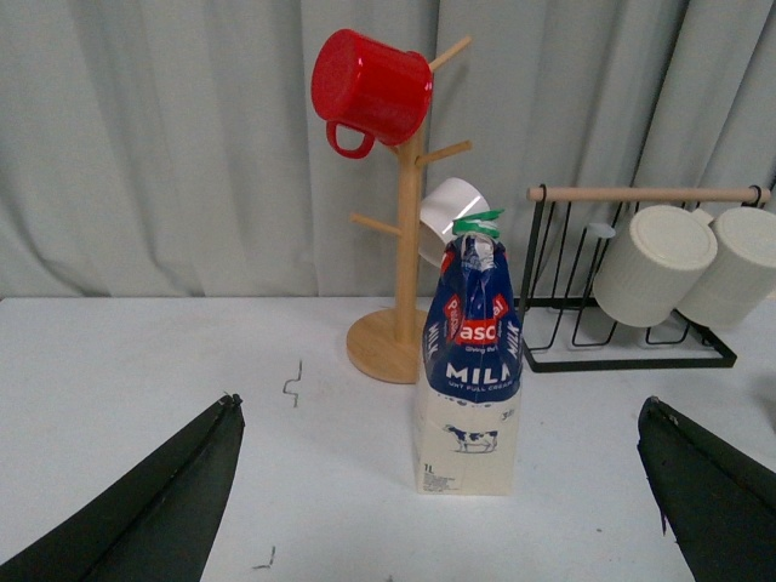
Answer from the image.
The camera sees the milk at a depth of 30.1 centimeters.
The width across the milk works out to 7.2 centimeters.
